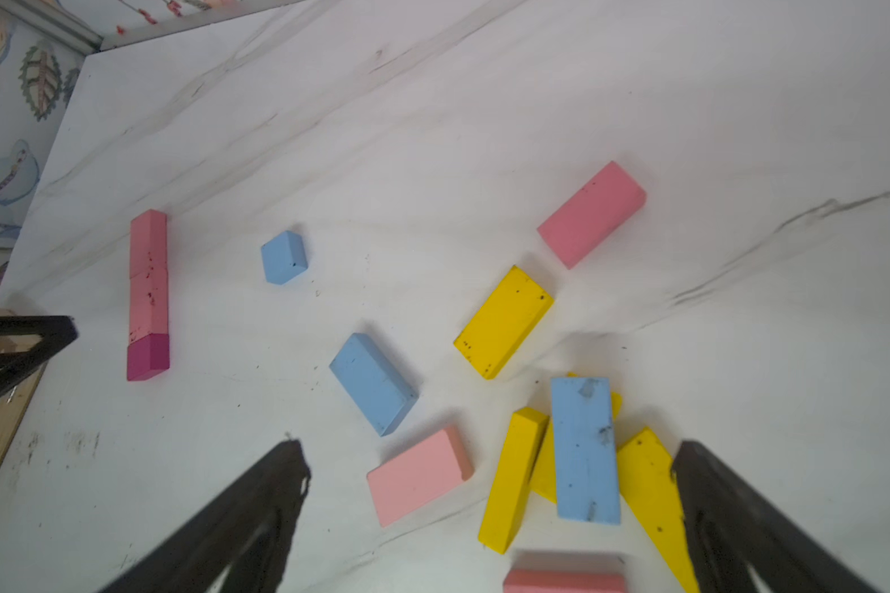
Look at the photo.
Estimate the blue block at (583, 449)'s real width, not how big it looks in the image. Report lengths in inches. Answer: 1.1in
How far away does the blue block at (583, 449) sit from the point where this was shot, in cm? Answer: 18.5cm
